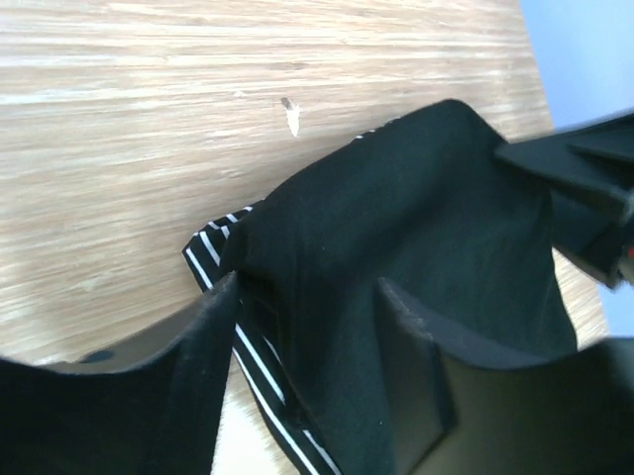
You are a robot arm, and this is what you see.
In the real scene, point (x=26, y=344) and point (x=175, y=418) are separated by 12.9 cm, point to point.
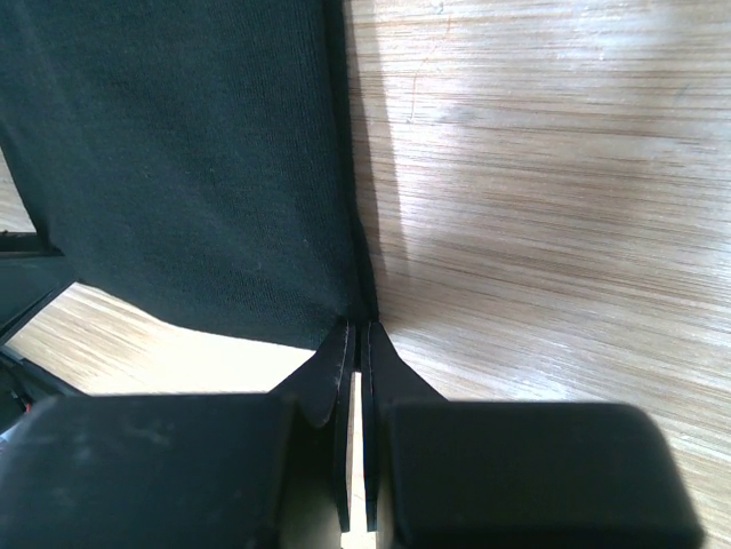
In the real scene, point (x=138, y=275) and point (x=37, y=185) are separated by 7.5 cm, point to point.
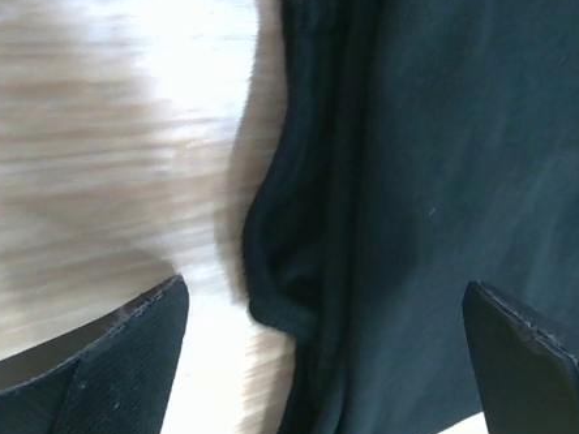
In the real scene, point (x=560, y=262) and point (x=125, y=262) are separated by 17.1 cm, point to point.
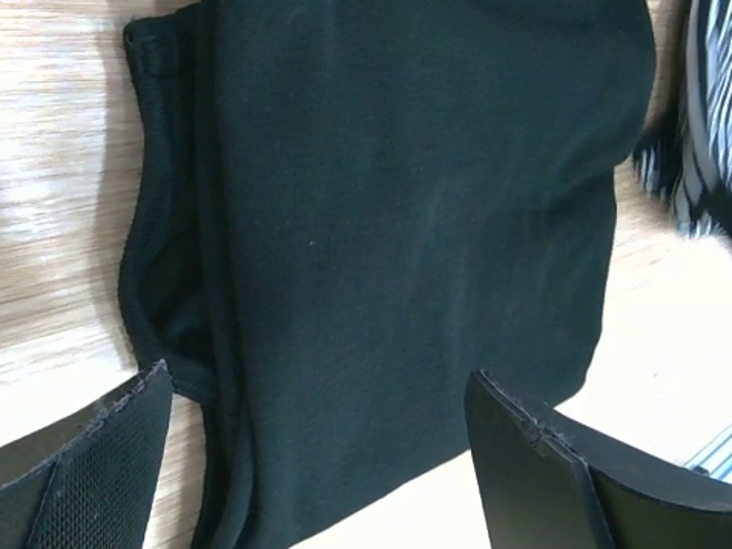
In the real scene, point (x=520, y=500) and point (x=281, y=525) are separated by 11.6 cm, point to point.
